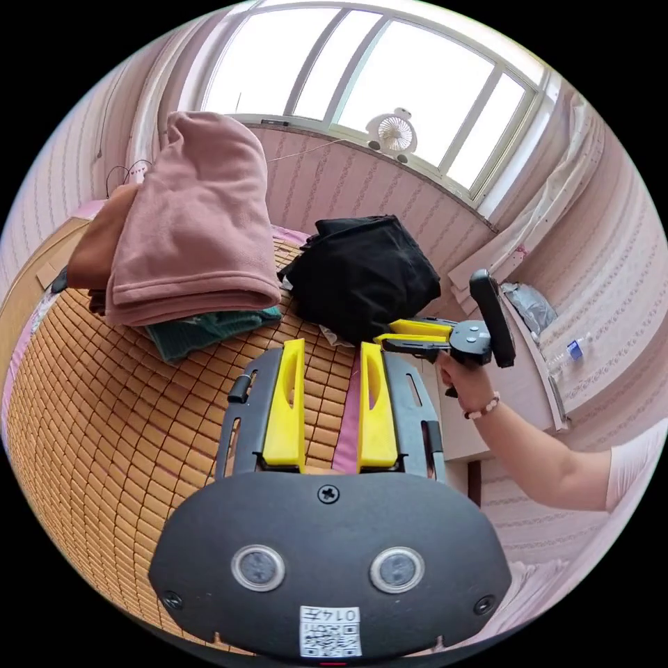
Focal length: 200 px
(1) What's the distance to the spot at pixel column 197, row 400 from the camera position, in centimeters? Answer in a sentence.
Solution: The camera sees the spot at pixel column 197, row 400 at a depth of 27.7cm.
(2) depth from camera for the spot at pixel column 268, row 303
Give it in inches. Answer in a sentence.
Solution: Along the camera's viewing axis, the spot at pixel column 268, row 303 is 9.9in out.
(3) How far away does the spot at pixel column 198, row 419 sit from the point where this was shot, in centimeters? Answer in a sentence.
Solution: From the viewpoint of this photo, the spot at pixel column 198, row 419 is 26.1cm away.
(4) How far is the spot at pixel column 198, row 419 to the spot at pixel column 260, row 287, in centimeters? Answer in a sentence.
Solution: The spot at pixel column 198, row 419 and the spot at pixel column 260, row 287 sit about 24.0cm from each other.
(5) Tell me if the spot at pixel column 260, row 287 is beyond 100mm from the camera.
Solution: Yes.
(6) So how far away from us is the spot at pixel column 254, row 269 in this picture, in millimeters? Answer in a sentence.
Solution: The z-distance from the camera to the spot at pixel column 254, row 269 is 222mm.
